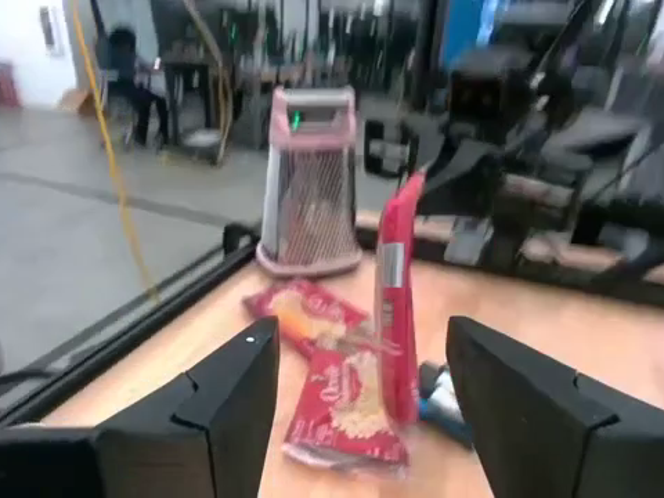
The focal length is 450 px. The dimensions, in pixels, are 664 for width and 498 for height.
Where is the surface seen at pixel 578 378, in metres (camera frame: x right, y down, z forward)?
(0.040, 0.021, 0.074)

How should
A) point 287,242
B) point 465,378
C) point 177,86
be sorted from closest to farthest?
1. point 465,378
2. point 287,242
3. point 177,86

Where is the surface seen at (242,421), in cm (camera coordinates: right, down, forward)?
(-1.5, 2.8, 7.3)

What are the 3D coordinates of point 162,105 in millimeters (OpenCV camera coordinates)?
(-1766, -1489, 4615)

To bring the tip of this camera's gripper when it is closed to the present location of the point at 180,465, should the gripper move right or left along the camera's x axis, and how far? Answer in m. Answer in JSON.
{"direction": "left", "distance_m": 0.024}

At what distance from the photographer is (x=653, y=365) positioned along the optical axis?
0.51m

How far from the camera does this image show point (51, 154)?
4.40 m

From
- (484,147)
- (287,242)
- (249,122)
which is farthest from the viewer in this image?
(249,122)

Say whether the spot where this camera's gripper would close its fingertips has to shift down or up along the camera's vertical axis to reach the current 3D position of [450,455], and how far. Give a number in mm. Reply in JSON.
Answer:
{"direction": "down", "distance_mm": 158}

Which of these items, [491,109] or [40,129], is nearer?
[491,109]

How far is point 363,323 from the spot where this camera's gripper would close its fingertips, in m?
0.43

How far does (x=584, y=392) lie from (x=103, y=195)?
381.4 cm

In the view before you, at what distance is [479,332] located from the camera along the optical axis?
3.72 inches

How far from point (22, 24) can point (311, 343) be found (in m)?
6.81

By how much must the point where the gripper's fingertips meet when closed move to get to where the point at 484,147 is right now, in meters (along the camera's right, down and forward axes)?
(0.106, -0.096, 0.227)

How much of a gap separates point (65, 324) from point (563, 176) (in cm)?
208.8

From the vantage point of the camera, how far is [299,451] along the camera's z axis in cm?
36.2

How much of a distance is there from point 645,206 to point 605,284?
22.4 centimetres

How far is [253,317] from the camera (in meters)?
0.56

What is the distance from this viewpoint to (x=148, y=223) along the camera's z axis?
2955 mm

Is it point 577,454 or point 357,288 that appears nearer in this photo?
point 577,454

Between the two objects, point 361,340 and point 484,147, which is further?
point 361,340

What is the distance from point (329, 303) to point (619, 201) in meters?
0.57

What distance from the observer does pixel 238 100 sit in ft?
15.52

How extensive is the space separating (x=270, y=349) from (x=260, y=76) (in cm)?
490.3

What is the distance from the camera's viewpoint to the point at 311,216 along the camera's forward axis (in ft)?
2.08

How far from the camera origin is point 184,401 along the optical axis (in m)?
0.06
